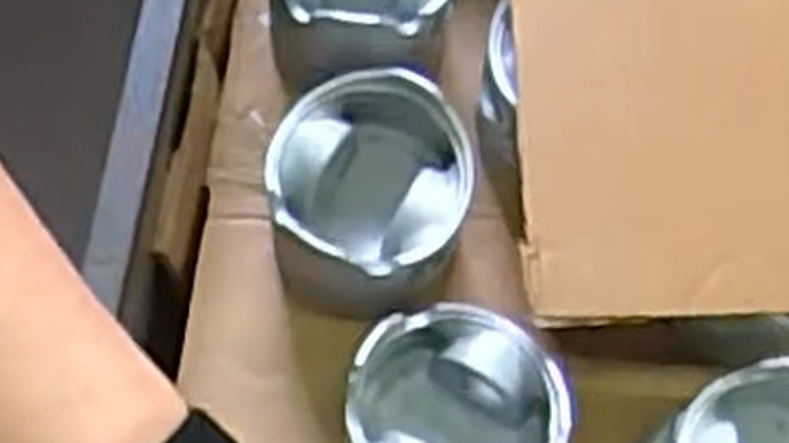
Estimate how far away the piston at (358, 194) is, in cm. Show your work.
Edges: (370, 69), (370, 321)
Real span ≈ 11.9 cm
Apparent span = 321 - 69 = 252 px
Focal length ≈ 1430 px
Distance from the camera = focal length · real span / apparent span = 1430 · 11.9 / 252 = 67.5 cm
